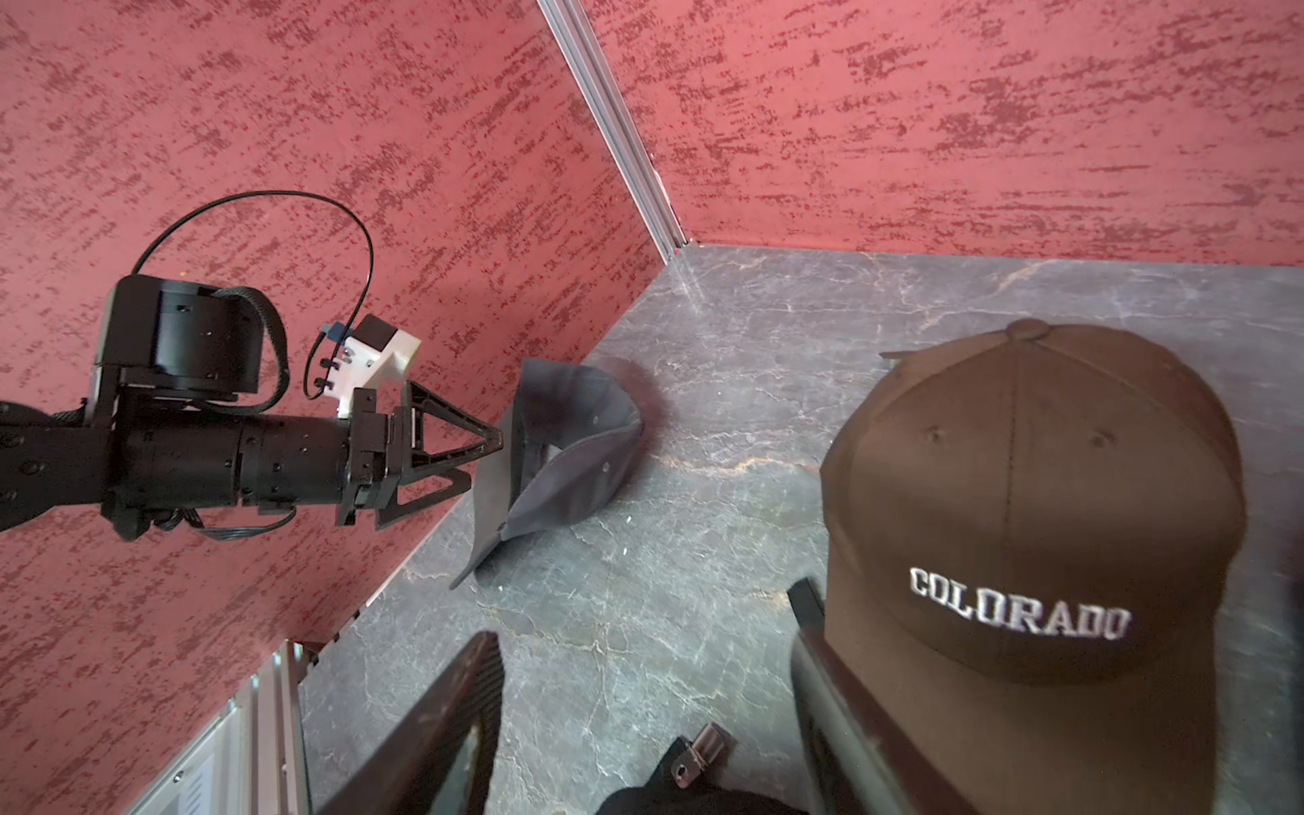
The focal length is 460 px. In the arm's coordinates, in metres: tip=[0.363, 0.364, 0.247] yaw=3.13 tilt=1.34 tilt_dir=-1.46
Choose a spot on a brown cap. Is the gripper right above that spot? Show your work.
Brown cap: pixel (1024, 494)
Where the gripper would land: below the image
Error right in the image ≈ 0.109 m
Error up in the image ≈ 0.079 m
Image right, in the arm's axes = (cos(yaw), sin(yaw)) = (cos(3.13), sin(3.13)) = (-1.000, 0.012)
Image up, in the arm's axes = (-sin(yaw), cos(yaw)) = (-0.012, -1.000)
Move = error right · image right + error up · image up = 0.109 · (-1.000, 0.012) + 0.079 · (-0.012, -1.000) = (-0.110, -0.078) m
Goal = tip + move = (0.363, 0.364) + (-0.110, -0.078) = (0.253, 0.286) m
Distance to move = √((-0.110)² + (-0.078)²) = 0.135 m
Lined up (within 0.02 m)? 0.135 ≥ 0.02, so no
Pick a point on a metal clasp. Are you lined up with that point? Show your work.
Metal clasp: pixel (699, 755)
Where the gripper would land: below the image
Error right in the image ≈ -0.085 m
Error up in the image ≈ 0.040 m
Image right, in the arm's axes = (cos(yaw), sin(yaw)) = (cos(3.13), sin(3.13)) = (-1.000, 0.012)
Image up, in the arm's axes = (-sin(yaw), cos(yaw)) = (-0.012, -1.000)
Move = error right · image right + error up · image up = -0.085 · (-1.000, 0.012) + 0.040 · (-0.012, -1.000) = (0.085, -0.041) m
Goal = tip + move = (0.363, 0.364) + (0.085, -0.041) = (0.448, 0.323) m
Distance to move = √(0.085² + (-0.041)²) = 0.094 m
Lined up (within 0.02 m)? 0.094 ≥ 0.02, so no
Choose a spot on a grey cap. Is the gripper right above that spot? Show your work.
Grey cap: pixel (571, 452)
Where the gripper would land: below the image
Error right in the image ≈ -0.149 m
Error up in the image ≈ 0.228 m
Image right, in the arm's axes = (cos(yaw), sin(yaw)) = (cos(3.13), sin(3.13)) = (-1.000, 0.012)
Image up, in the arm's axes = (-sin(yaw), cos(yaw)) = (-0.012, -1.000)
Move = error right · image right + error up · image up = -0.149 · (-1.000, 0.012) + 0.228 · (-0.012, -1.000) = (0.146, -0.230) m
Goal = tip + move = (0.363, 0.364) + (0.146, -0.230) = (0.509, 0.134) m
Distance to move = √(0.146² + (-0.230)²) = 0.272 m
Lined up (within 0.02 m)? 0.272 ≥ 0.02, so no
